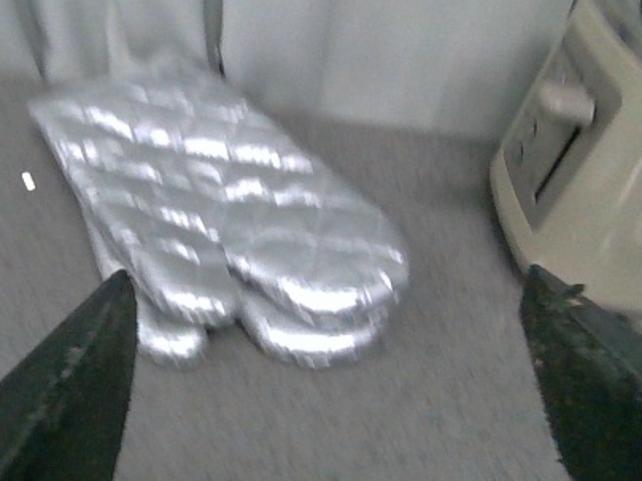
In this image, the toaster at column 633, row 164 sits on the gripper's right.
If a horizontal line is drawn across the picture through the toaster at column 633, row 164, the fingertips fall below it.
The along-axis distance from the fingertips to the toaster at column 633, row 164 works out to 22 cm.
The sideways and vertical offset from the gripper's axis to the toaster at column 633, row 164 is 19 cm right and 10 cm down.
